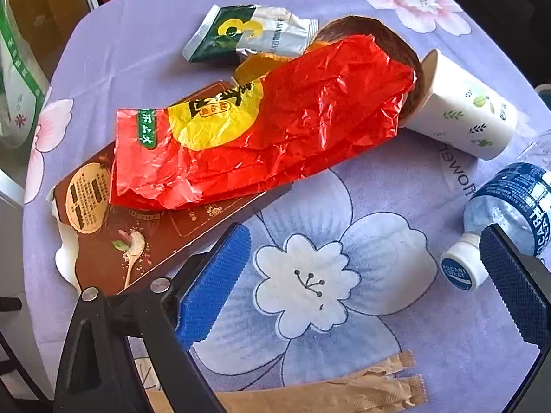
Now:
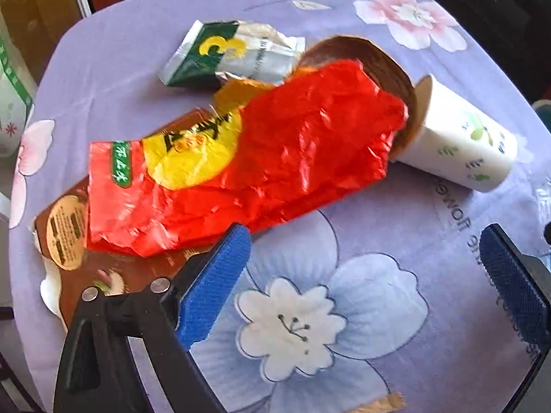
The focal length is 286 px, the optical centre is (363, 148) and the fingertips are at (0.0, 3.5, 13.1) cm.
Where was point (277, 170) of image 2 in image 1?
[298, 130]
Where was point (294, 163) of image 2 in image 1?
[313, 123]
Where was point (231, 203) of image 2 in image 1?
[253, 160]
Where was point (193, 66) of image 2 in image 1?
[212, 44]
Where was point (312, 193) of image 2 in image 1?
[330, 150]
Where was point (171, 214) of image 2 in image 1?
[196, 172]
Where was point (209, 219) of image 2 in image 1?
[232, 174]
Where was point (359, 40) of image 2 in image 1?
[369, 20]
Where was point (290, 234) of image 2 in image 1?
[307, 193]
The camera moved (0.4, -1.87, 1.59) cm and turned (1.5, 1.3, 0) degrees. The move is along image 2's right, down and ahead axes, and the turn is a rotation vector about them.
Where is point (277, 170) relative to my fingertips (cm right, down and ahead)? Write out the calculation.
In image 1: (298, 130)
Lens distortion: small
With the camera's turn undone = (298, 130) rotated by (-1.5, -1.3, 0) degrees = (291, 137)
Parallax in y = 137 − 170 = -33 px
Pixels from centre = 137 − 148 = -11 px
Depth = (focal length × move down − pixels from centre × move ahead) / parallax = (286 × (-1.87) − (-11) × 1.59) / (-33) = (-534.82 − (-17.49)) / (-33) = -517.33 / (-33) = 15.7 cm
Right of the camera ≈ -4.9 cm
Down from the camera ≈ 1.3 cm
From the fingertips = (right, down, depth) − fingertips = (-4.9, 1.3, 15.7) − (0.0, 3.5, 13.1) = (-4.9, -2.2, 2.6) cm
Between the fingers? no
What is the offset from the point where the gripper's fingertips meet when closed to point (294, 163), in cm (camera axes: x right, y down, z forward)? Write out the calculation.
In image 1: (313, 123)
Lens distortion: small
With the camera's turn undone = (313, 123) rotated by (-1.5, -1.3, 0) degrees = (306, 130)
Parallax in y = 130 − 163 = -33 px
Pixels from centre = 130 − 148 = -18 px
Depth = (focal length × move down − pixels from centre × move ahead) / parallax = (286 × (-1.87) − (-18) × 1.59) / (-33) = (-534.82 − (-28.62)) / (-33) = -506.2 / (-33) = 15.3 cm
Right of the camera = (x − centre x) × depth / focal length = (294 − 363) × 15.3 / 286 = -3.7 cm
Down from the camera = (y − centre y) × depth / focal length = (163 − 148) × 15.3 / 286 = 0.8 cm
From the fingertips = (right, down, depth) − fingertips = (-3.7, 0.8, 15.3) − (0.0, 3.5, 13.1) = (-3.7, -2.7, 2.2) cm
Between the fingers? no
